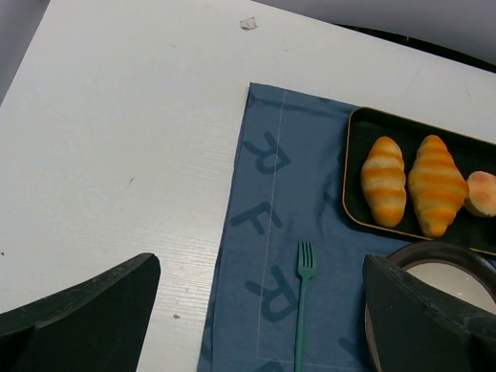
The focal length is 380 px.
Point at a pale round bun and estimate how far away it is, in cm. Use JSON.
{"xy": [486, 200], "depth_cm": 50.5}
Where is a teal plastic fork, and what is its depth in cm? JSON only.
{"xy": [306, 260], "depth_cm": 44.8}
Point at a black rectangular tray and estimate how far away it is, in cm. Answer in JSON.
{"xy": [472, 231], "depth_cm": 52.0}
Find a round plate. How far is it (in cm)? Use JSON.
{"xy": [453, 269], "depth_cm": 48.0}
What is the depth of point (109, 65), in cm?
49.0
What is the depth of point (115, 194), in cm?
43.3
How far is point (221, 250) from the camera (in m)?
0.437
